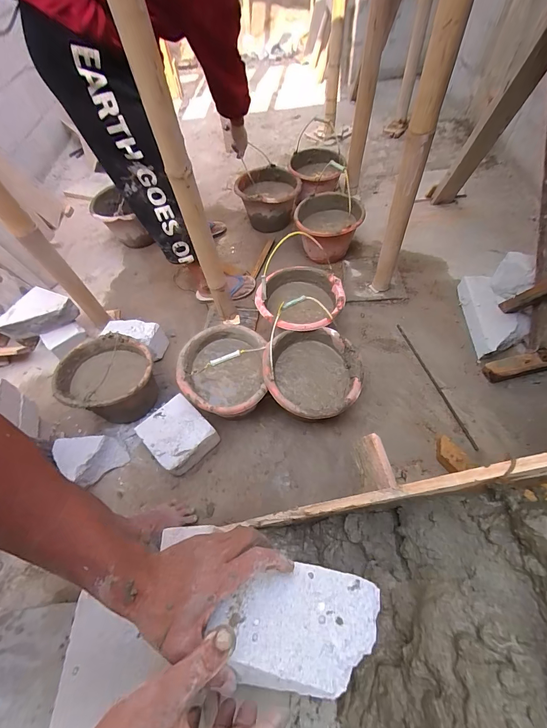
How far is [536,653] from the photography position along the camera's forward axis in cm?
30.7

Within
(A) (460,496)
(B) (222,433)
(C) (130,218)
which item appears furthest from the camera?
(C) (130,218)

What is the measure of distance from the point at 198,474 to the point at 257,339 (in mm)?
459

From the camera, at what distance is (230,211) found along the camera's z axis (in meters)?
1.866

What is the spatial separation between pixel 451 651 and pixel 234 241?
169.1 centimetres

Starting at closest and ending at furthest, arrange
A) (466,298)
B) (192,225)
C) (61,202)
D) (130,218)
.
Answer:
1. (192,225)
2. (466,298)
3. (130,218)
4. (61,202)

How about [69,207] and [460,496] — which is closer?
[460,496]

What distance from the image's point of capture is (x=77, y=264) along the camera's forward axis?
1.628 meters

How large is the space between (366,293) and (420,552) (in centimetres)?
113.3

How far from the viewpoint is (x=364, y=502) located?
41.4cm

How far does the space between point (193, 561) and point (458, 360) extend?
1.134 meters

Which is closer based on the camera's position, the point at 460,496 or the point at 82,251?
the point at 460,496

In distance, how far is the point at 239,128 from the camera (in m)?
1.356

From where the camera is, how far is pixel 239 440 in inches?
41.79

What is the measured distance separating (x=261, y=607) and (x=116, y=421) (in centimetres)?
90.9

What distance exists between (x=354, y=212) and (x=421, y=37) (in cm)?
97.2

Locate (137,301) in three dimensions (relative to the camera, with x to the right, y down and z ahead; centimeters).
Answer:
(-63.5, -29.4, 150.7)

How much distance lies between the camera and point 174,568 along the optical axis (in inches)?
13.04

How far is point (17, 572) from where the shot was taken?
3.036 ft

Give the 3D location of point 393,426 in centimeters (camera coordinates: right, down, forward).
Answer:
(39.1, 20.2, 104.6)

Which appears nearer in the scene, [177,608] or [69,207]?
[177,608]

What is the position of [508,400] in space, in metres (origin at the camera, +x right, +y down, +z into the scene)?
(0.790, 0.121, 1.080)

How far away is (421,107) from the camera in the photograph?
2.621 ft
